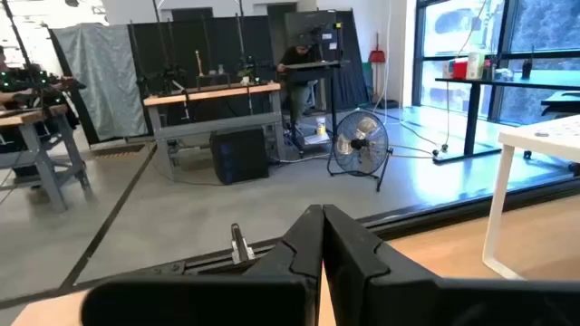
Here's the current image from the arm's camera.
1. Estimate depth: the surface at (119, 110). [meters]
4.35
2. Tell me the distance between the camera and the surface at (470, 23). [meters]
3.78
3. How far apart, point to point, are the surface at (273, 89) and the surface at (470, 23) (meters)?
2.91
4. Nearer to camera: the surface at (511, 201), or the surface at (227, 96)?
surface at (511, 201)
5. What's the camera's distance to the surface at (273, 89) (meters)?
2.81
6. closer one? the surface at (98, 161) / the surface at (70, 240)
surface at (70, 240)
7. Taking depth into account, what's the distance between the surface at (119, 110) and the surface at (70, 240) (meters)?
2.87
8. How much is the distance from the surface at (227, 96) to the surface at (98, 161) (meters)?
2.25
